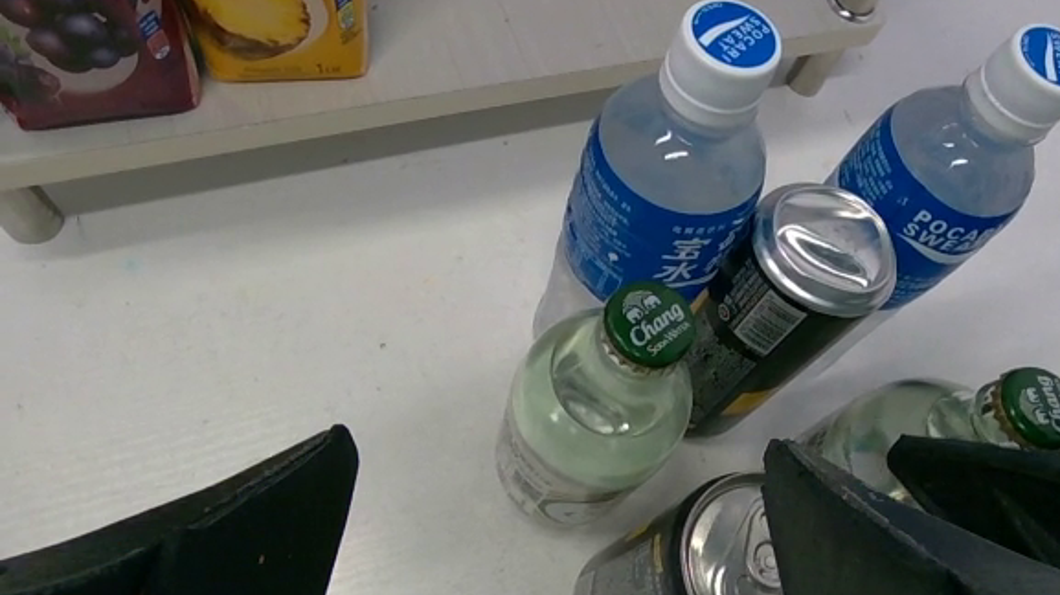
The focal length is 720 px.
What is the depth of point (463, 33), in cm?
36.4
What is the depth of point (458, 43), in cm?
36.1
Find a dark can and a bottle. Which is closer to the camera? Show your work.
Dark can: pixel (684, 592), depth ≈ 19.9 cm
Bottle: pixel (667, 186), depth ≈ 22.5 cm
Depths: 19.9 < 22.5
Closer: dark can
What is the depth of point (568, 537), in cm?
34.2
